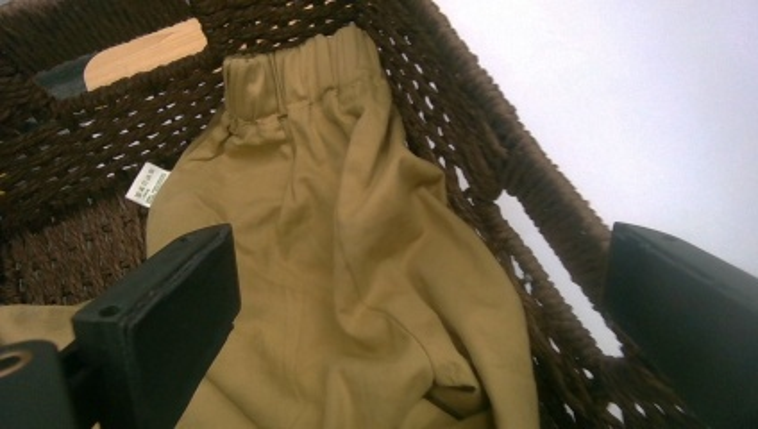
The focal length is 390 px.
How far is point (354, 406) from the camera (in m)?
0.153
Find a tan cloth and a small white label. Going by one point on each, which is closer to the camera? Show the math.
Tan cloth: pixel (383, 310), depth: about 18.4 cm
Small white label: pixel (151, 177), depth: about 23.7 cm
Depths: 18.4 < 23.7
Closer to the camera: tan cloth
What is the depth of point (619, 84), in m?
0.293
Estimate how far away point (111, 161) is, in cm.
23.5
